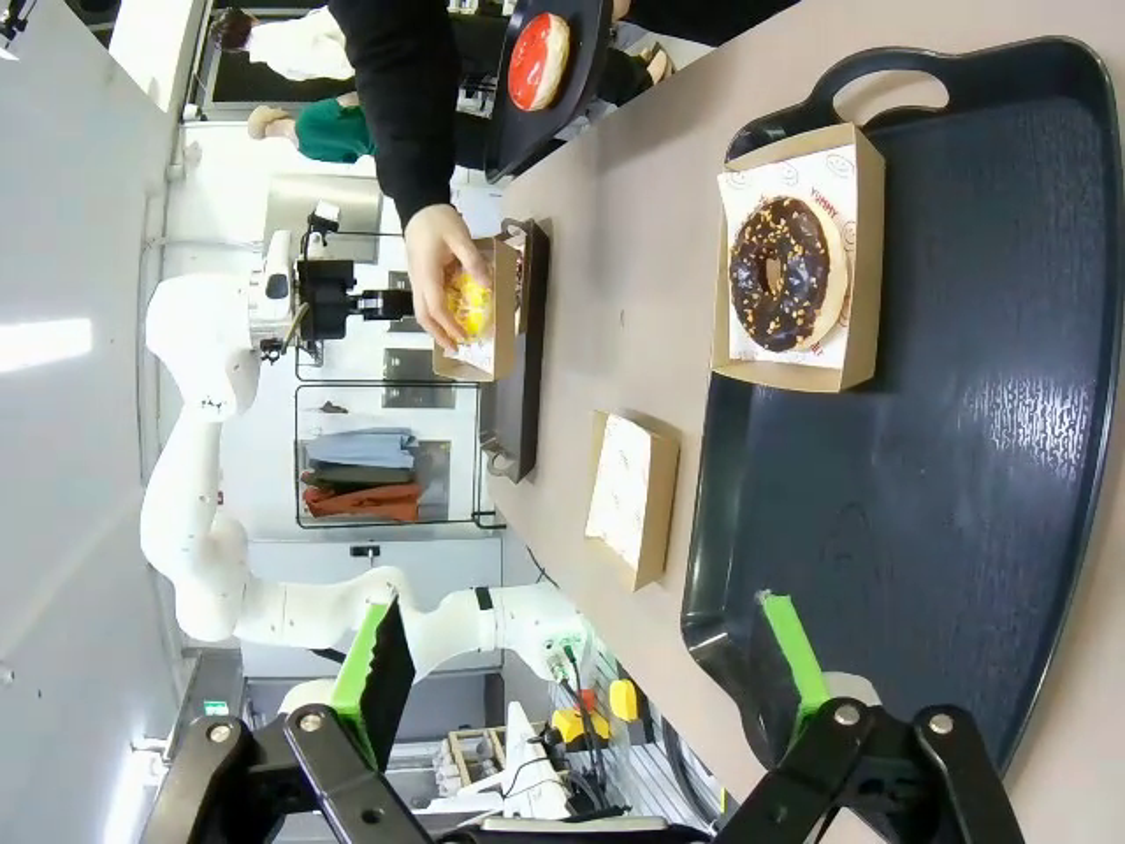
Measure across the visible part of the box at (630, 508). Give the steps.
Actual size ≈ 15.4 cm
Endpoints: (624, 583), (637, 422)
Size in the image = √((637 − 624)² + (583 − 422)²) = 162 px
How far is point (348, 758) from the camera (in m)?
0.082
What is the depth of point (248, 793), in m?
0.083
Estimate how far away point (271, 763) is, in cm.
8.5
